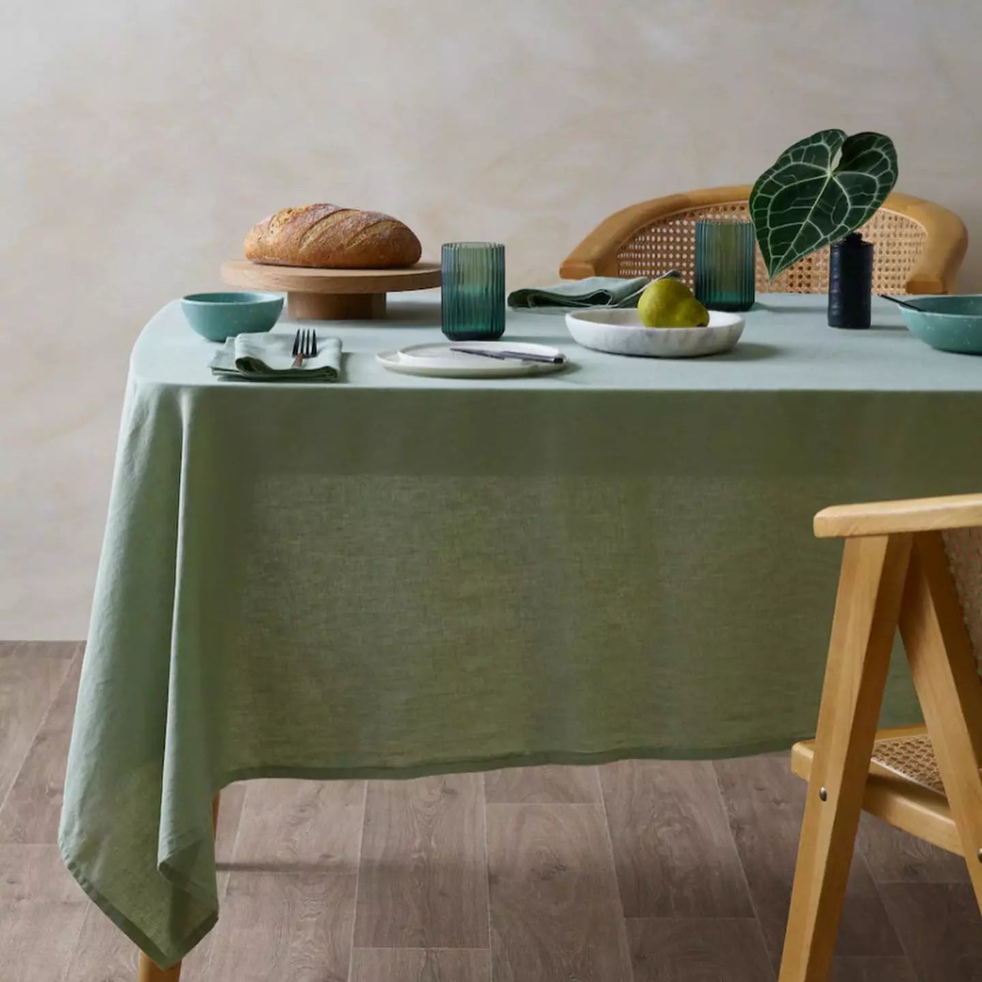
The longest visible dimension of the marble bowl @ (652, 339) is 21.5 cm.
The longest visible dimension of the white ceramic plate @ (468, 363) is 21.9 cm.
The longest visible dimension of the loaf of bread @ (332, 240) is 24.2 cm.
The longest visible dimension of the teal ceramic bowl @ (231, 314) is 12.4 cm.
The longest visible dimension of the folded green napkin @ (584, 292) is 24.8 cm.
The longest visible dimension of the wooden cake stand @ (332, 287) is 29.7 cm.
